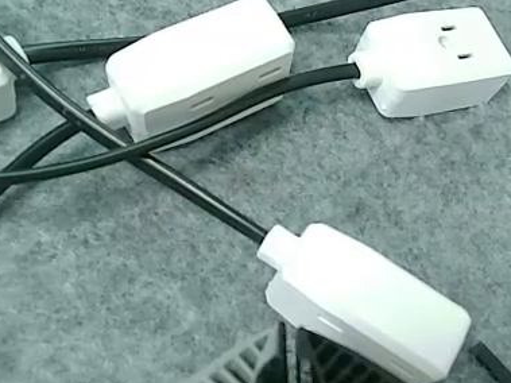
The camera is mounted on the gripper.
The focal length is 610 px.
Query: From the camera's perspective, is 'to the left of the white plug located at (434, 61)' a wrong description of where the white corded socket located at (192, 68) is?
a: yes
b: no
Result: b
Query: To help someone find the white plug, should I tell them to look right of the white corded socket in the image?
a: yes
b: no
Result: a
